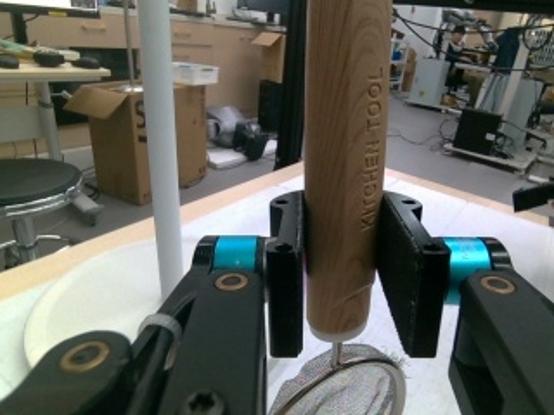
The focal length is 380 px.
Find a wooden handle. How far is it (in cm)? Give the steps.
Position in the image: (348, 42)
Opposite edges: (306, 169), (384, 171)
Apparent span = sqrt((384 - 306)**2 + (171 - 169)**2) = 78 px
Actual span ~ 1.8 cm
Distance from the camera = focal length * actual span / apparent span = 380 * 1.8 / 78 = 8.8 cm
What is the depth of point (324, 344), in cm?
30.8
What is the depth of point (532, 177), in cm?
298.2
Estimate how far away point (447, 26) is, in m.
5.021
